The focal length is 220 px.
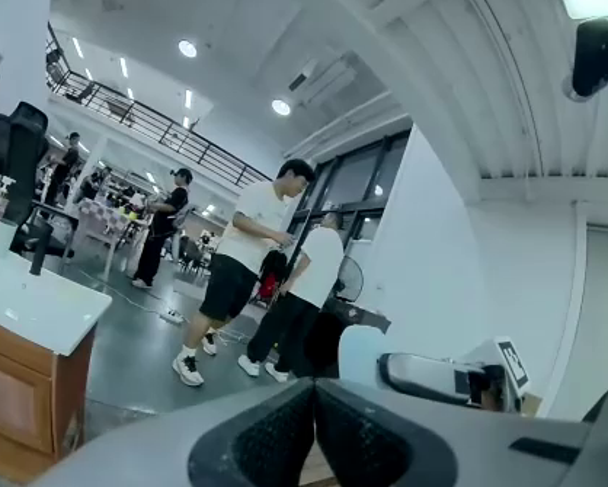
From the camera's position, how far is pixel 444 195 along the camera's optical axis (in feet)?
7.829

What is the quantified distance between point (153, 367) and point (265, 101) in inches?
246.90

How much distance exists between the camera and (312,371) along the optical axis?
1860 mm

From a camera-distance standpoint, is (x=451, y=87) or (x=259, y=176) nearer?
(x=451, y=87)

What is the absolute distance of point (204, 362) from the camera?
150.8cm

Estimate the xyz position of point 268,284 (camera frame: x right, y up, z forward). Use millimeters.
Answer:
(-808, -913, 4850)

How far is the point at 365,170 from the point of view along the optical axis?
451.4cm

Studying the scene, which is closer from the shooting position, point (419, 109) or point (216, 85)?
point (419, 109)

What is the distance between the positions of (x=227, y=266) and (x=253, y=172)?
5.621 meters

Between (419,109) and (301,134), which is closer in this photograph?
(419,109)

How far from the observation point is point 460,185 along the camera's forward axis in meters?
1.951

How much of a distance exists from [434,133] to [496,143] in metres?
0.634

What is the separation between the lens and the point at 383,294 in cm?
250.9

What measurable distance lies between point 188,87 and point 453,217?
22.159ft

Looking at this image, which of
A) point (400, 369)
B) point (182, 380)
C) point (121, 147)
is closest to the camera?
point (400, 369)

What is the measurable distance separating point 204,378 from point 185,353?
0.767ft

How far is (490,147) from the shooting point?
1589 mm

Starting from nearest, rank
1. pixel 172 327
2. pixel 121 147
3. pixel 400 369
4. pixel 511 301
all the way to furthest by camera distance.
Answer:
pixel 400 369 → pixel 511 301 → pixel 172 327 → pixel 121 147

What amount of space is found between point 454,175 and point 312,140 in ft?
15.358

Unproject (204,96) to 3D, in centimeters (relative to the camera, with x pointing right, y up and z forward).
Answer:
(-271.8, 407.6, 526.5)

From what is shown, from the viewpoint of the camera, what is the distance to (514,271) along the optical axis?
146.1 centimetres

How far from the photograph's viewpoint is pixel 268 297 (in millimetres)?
4740

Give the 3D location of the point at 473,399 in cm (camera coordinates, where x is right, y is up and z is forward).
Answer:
(14.2, -12.7, 12.7)
